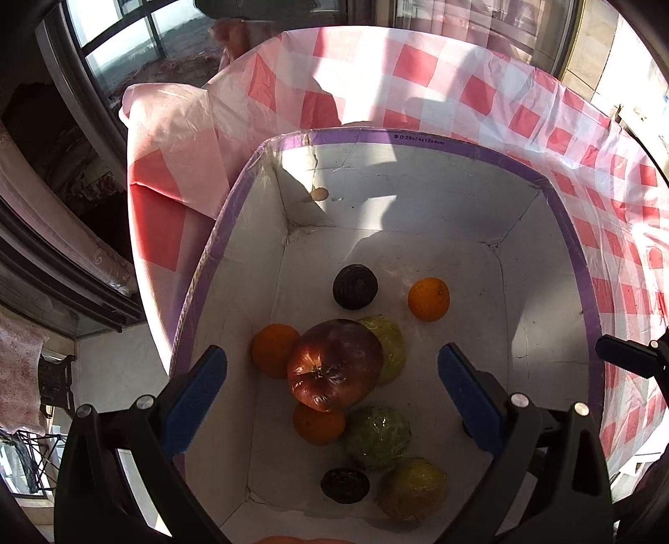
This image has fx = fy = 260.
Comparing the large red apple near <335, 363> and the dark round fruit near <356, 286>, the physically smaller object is the dark round fruit.
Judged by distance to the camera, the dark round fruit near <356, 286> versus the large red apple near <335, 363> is farther.
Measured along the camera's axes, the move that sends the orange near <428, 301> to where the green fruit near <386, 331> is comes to 36 mm left, 24 mm down and 2 mm back.
